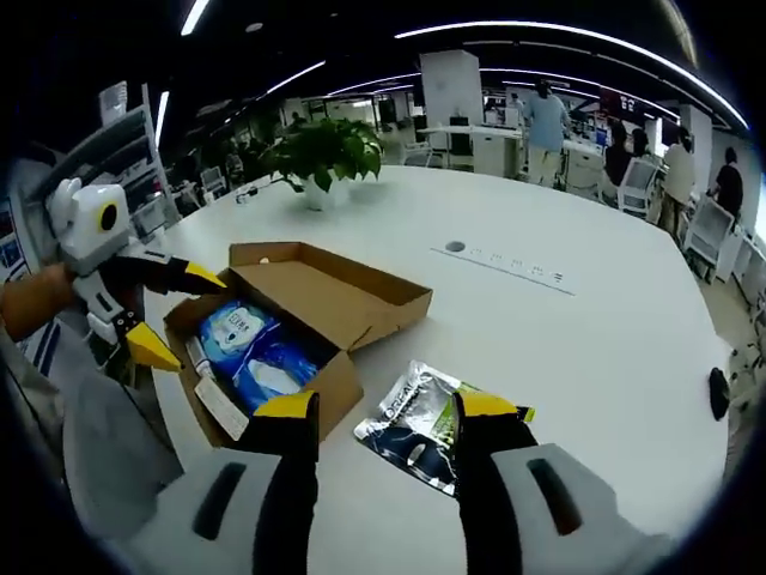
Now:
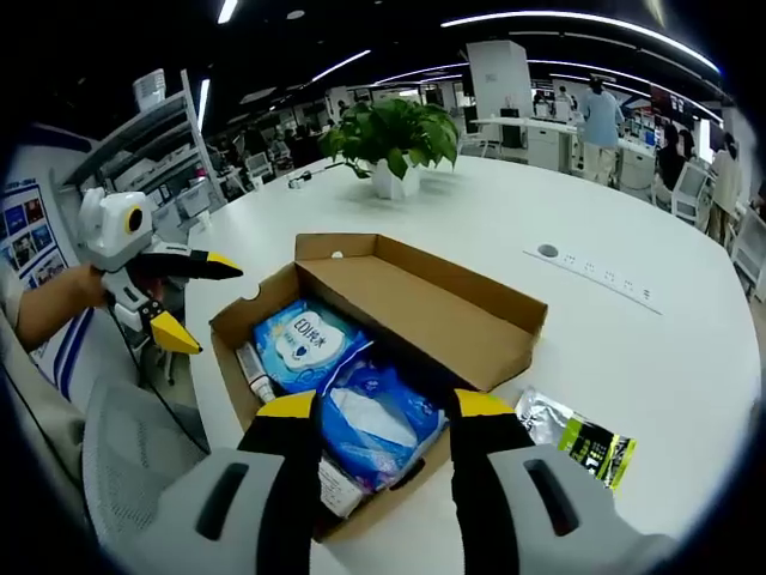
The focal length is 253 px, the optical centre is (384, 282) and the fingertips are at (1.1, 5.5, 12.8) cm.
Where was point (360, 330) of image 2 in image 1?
[273, 316]
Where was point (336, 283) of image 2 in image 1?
[259, 283]
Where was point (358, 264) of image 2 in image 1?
[280, 267]
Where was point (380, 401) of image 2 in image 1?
[284, 369]
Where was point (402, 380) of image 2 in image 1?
[301, 352]
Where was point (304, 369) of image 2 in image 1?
[233, 350]
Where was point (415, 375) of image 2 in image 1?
[309, 347]
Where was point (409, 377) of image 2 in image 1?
[305, 350]
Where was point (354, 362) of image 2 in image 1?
[268, 342]
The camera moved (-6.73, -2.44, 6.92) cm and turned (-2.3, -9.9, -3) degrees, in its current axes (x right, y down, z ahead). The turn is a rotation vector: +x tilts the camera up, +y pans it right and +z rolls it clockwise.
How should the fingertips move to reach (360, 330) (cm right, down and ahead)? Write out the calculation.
Match in image 1: (273, 316)
Lens distortion: too large to triangulate
Estimated depth ≈ 25.6 cm
Right of the camera = (x - centre x) × depth / focal length = (360 - 384) × 25.6 / 253 = -2.4 cm
Down from the camera = (y - centre y) × depth / focal length = (330 - 282) × 25.6 / 253 = 4.9 cm
From the fingertips = (right, down, depth) - fingertips = (-2.4, 4.9, 25.6) - (1.1, 5.5, 12.8) = (-3.5, -0.6, 12.8) cm
Between the fingers? no
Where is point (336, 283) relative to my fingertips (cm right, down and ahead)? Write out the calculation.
Match in image 1: (259, 283)
Lens distortion: too large to triangulate
Estimated depth ≈ 28.8 cm
Right of the camera = (x - centre x) × depth / focal length = (336 - 384) × 28.8 / 253 = -5.5 cm
Down from the camera = (y - centre y) × depth / focal length = (283 - 282) × 28.8 / 253 = 0.1 cm
From the fingertips = (right, down, depth) - fingertips = (-5.5, 0.1, 28.8) - (1.1, 5.5, 12.8) = (-6.6, -5.4, 16.0) cm
Between the fingers? no
